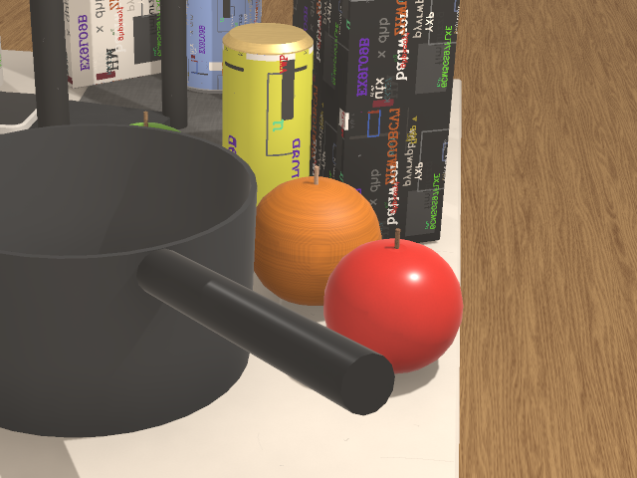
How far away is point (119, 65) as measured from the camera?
3.448 feet

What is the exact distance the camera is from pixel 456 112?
101.9 centimetres

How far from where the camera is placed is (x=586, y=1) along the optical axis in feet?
16.249

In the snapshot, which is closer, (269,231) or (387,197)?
(269,231)

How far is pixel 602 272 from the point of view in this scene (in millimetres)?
2769

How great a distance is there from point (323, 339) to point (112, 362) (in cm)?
16.8

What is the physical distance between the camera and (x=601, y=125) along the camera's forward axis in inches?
143.20

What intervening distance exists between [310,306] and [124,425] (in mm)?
158

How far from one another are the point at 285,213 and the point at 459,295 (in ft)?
0.356

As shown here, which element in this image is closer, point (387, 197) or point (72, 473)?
point (72, 473)

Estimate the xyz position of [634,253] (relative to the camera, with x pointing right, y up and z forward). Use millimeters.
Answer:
(726, -33, 2863)

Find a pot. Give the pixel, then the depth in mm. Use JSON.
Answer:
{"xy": [109, 310], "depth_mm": 557}

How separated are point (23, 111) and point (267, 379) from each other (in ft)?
1.274

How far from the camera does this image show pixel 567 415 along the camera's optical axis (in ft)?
7.349

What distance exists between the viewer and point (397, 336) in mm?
610

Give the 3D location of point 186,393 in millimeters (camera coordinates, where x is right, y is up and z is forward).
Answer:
(-63, -74, 598)

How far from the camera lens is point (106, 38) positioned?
40.71 inches

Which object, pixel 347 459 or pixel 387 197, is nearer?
pixel 347 459
